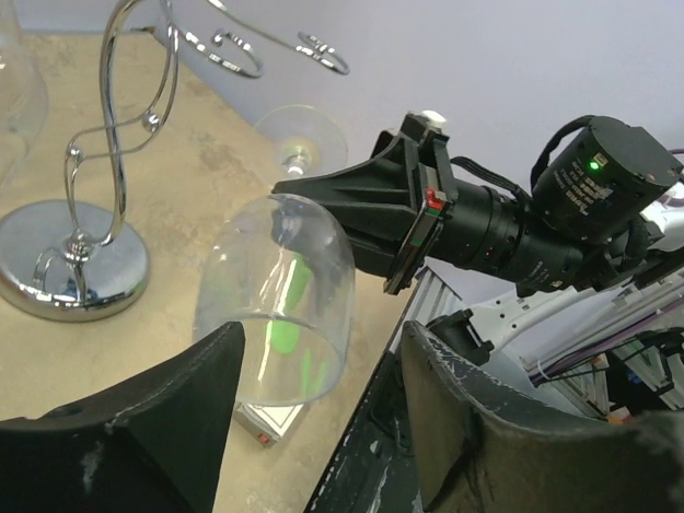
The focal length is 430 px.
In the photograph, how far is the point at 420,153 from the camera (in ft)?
0.979

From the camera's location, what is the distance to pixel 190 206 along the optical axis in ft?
1.974

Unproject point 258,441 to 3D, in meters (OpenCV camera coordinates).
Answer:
(-0.087, 0.194, 0.444)

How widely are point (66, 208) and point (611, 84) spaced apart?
0.723 m

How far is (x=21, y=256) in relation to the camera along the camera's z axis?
1.323 ft

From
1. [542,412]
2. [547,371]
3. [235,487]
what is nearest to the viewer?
[542,412]

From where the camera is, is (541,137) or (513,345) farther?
(513,345)

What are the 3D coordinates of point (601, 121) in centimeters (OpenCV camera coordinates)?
(14.7, -7.6, 23.7)

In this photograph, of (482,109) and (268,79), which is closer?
(482,109)

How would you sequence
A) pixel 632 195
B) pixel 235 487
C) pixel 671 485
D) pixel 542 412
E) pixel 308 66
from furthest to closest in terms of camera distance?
pixel 308 66 > pixel 235 487 > pixel 632 195 > pixel 542 412 > pixel 671 485

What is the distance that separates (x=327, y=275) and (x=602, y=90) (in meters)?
0.628

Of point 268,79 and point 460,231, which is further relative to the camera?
point 268,79

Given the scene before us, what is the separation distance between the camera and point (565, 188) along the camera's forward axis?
9.61 inches

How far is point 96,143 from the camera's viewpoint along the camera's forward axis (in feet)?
1.877

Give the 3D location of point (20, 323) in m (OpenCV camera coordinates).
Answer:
(-0.294, 0.061, 0.387)

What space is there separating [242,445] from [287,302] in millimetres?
341

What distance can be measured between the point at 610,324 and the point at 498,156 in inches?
14.34

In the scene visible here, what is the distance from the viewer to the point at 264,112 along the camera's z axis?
846 millimetres

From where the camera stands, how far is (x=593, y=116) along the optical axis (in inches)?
9.36

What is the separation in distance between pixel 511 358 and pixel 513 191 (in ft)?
2.123

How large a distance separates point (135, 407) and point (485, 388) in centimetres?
6.7

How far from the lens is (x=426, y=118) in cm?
35.1

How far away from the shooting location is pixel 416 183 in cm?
26.0
